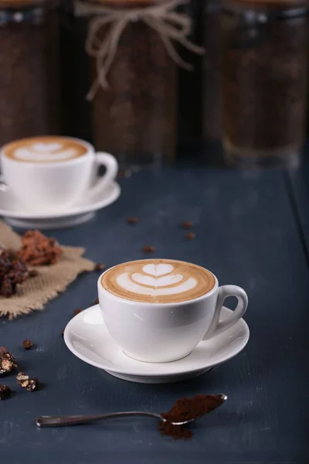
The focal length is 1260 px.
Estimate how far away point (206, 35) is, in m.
1.582
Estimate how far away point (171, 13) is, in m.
1.453
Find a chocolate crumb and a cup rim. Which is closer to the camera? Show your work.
Chocolate crumb: at (39, 249), depth ≈ 120.2 cm
Cup rim: at (154, 302), depth ≈ 94.8 cm
Compare the depths: 94.8 < 120.2
Closer: cup rim
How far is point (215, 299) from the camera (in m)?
0.976
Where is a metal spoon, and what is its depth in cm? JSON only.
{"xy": [110, 416], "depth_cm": 92.5}
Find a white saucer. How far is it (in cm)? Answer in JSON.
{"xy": [132, 370], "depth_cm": 95.9}
